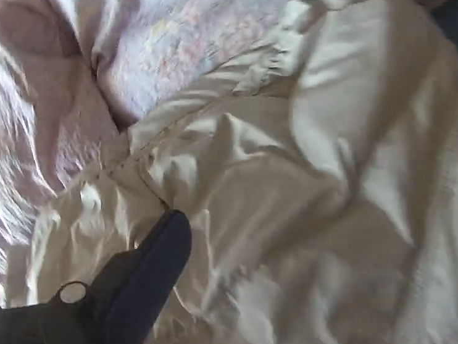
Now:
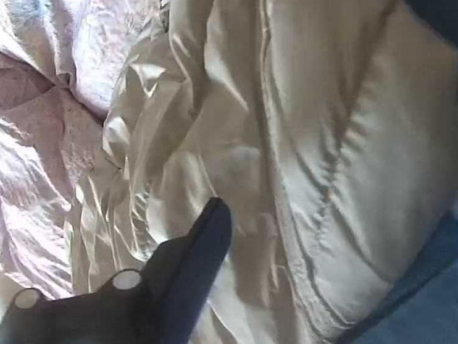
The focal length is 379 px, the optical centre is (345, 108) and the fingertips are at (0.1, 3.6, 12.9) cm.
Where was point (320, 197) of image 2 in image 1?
out of view
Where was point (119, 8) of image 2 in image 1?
[206, 34]
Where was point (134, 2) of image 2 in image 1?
[226, 37]
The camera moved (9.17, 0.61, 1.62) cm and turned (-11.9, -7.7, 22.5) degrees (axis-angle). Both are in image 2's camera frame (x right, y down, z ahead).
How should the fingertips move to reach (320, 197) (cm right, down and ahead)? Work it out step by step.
In image 1: out of view, so can't triangulate
Depth ≈ 10.5 cm
Right of the camera = (x − centre x) × depth / focal length = (320 − 345) × 10.5 / 379 = -0.7 cm
Down from the camera = (y − centre y) × depth / focal length = (197 − 108) × 10.5 / 379 = 2.5 cm
Offset = (right, down, depth) − fingertips = (-0.7, 2.5, 10.5) − (0.1, 3.6, 12.9) = (-0.8, -1.1, -2.4) cm
Is that point where the fingertips would close? maybe
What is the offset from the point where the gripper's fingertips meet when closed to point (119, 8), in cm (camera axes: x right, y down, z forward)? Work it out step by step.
In image 1: (206, 34)
Lens distortion: too large to triangulate
Depth ≈ 27.1 cm
Right of the camera ≈ -19.1 cm
Down from the camera ≈ -8.4 cm
Offset = (right, down, depth) − fingertips = (-19.1, -8.4, 27.1) − (0.1, 3.6, 12.9) = (-19.2, -12.0, 14.2) cm
Is that point where the fingertips would close? no
